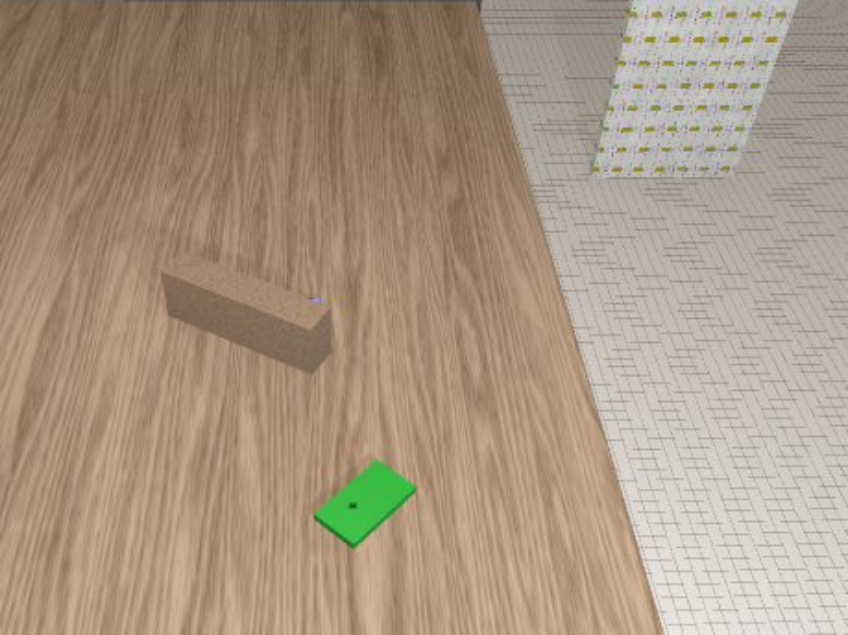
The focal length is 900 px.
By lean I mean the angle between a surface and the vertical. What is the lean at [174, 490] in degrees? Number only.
90

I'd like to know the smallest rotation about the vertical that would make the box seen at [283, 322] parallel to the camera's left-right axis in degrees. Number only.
26

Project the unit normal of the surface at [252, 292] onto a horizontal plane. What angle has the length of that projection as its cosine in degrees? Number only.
90

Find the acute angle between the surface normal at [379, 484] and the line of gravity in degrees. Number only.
0

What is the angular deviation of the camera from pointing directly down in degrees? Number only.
49

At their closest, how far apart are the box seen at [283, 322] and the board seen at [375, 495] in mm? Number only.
148

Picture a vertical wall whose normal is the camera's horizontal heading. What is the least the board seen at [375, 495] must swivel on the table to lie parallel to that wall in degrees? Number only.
51

